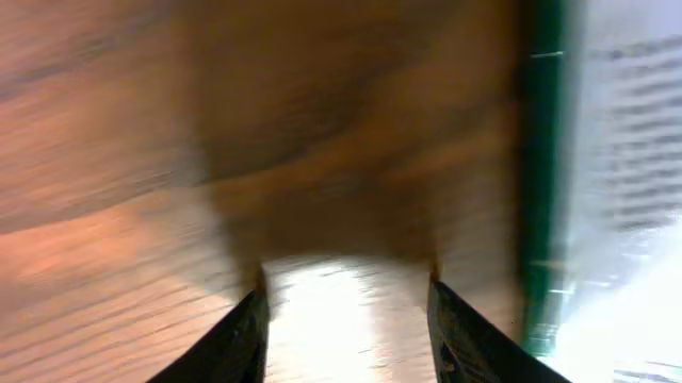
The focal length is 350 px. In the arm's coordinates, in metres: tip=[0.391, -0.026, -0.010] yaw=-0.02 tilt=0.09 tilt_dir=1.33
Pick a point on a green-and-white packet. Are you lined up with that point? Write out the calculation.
Green-and-white packet: at (607, 160)
Where the gripper would land: (337, 308)
Error right in the image ~ 0.065 m
Error up in the image ~ 0.044 m
Image right, in the arm's axes = (cos(yaw), sin(yaw)) = (cos(-0.02), sin(-0.02)) = (1.000, -0.020)
Image up, in the arm's axes = (-sin(yaw), cos(yaw)) = (0.020, 1.000)
Move = error right * image right + error up * image up = 0.065 * (1.000, -0.020) + 0.044 * (0.020, 1.000) = (0.066, 0.043) m
Target = tip + move = (0.391, -0.026) + (0.066, 0.043) = (0.457, 0.017) m
Length of the move = sqrt(0.066**2 + 0.043**2) = 0.079 m
Lined up (within 0.02 m)? 0.079 >= 0.02, so no
